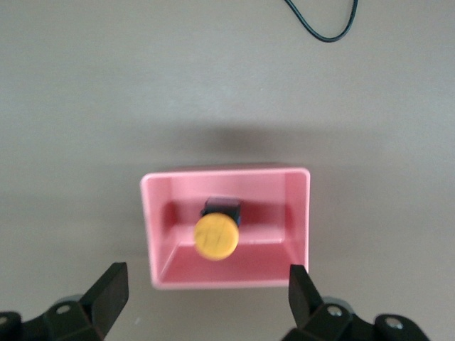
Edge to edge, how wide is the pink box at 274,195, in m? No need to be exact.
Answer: Approximately 0.14 m.
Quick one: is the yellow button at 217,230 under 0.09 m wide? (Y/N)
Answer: Y
